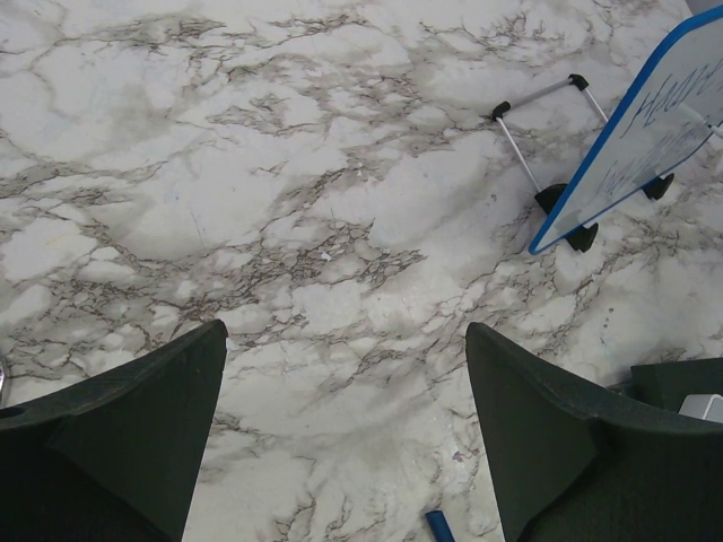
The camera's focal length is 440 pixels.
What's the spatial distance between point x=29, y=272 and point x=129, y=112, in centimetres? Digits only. 14.4
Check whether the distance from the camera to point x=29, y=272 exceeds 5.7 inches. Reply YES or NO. YES
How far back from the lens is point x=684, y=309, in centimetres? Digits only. 47.9
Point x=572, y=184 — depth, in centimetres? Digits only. 33.1
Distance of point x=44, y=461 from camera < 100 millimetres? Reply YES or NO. YES
